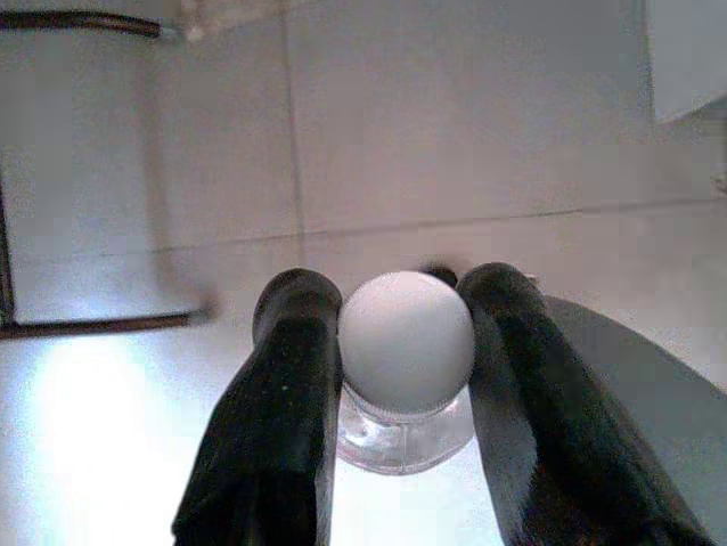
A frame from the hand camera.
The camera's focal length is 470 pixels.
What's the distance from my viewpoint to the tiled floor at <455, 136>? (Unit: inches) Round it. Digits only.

25

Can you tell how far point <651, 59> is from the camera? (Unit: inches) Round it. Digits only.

23

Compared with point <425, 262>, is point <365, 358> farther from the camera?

no

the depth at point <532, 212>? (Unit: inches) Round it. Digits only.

24

